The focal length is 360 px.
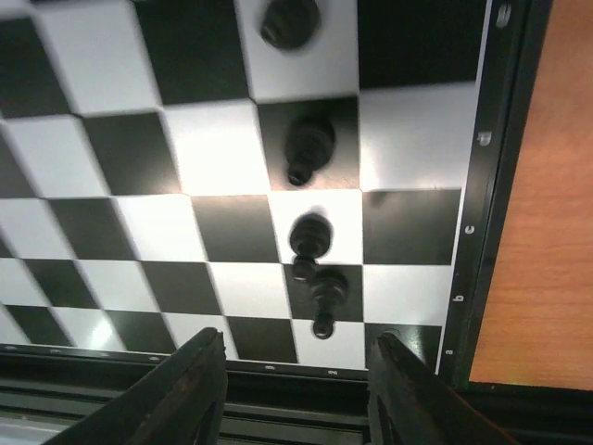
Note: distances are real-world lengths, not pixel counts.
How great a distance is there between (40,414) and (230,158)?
0.319 metres

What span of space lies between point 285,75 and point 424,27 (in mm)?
39

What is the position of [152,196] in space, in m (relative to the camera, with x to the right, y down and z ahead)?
(-0.055, -0.010, 0.137)

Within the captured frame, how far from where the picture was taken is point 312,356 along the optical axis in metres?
0.172

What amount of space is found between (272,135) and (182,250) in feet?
0.212

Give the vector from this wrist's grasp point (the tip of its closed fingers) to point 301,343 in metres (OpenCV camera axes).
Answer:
(0.001, 0.023, 0.073)

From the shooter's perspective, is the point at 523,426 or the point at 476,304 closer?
the point at 476,304

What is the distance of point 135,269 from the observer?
160 millimetres

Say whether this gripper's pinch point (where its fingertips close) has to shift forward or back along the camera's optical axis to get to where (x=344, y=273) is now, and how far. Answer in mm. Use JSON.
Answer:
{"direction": "forward", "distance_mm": 46}

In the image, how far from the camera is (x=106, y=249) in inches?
6.17

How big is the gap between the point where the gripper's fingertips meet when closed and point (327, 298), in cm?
4.3

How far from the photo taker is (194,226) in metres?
0.141

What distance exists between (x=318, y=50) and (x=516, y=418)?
0.232 meters

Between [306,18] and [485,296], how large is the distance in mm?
116

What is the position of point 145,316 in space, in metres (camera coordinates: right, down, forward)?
(-0.075, 0.046, 0.177)

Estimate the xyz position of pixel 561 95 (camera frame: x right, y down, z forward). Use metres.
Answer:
(0.082, -0.039, 0.112)

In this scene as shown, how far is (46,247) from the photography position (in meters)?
0.162

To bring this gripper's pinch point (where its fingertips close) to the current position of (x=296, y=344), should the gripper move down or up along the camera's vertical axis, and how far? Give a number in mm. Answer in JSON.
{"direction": "down", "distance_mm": 23}

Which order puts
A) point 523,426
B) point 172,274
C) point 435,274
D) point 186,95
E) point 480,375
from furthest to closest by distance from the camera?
point 523,426 → point 480,375 → point 172,274 → point 435,274 → point 186,95

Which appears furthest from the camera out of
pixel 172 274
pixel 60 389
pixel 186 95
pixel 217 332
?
pixel 60 389

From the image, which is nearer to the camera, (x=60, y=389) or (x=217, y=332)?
(x=217, y=332)

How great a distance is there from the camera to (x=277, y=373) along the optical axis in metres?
0.185

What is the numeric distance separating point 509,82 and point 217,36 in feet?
0.268

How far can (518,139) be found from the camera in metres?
0.105

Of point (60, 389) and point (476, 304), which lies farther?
point (60, 389)

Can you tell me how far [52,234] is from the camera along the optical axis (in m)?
0.157

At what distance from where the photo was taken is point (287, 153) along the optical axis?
0.376 ft
